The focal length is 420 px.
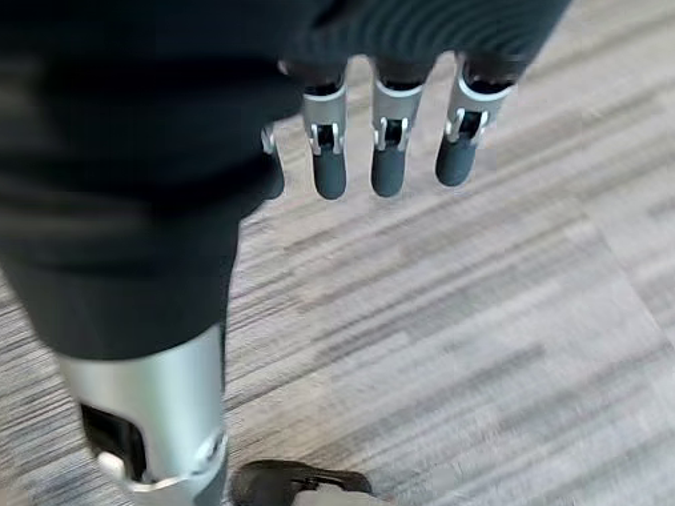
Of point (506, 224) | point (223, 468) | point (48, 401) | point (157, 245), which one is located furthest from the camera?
point (506, 224)

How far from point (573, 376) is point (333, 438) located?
1.090 feet

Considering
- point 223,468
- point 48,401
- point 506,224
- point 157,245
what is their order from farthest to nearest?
point 506,224
point 48,401
point 223,468
point 157,245

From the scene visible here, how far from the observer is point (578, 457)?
1.808ft

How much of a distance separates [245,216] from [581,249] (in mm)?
678

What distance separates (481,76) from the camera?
4.03 inches

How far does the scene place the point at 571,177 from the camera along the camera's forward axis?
0.67 m

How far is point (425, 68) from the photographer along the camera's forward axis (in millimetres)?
119

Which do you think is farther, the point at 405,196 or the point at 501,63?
the point at 405,196

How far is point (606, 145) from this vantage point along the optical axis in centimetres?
68.7

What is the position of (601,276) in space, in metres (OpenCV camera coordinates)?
(0.372, 0.034, 0.622)

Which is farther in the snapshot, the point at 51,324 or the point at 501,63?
the point at 501,63

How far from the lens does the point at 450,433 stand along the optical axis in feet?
1.80

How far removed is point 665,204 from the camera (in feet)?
2.17

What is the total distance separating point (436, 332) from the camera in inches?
22.99

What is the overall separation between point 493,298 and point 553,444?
0.656ft

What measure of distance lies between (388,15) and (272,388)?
0.54 meters

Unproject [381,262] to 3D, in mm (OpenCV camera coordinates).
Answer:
(63, 14, 608)

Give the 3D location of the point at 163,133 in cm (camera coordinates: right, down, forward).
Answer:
(-1.9, -1.3, 4.5)

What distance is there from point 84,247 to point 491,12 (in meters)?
0.07

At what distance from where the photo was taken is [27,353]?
0.54 meters
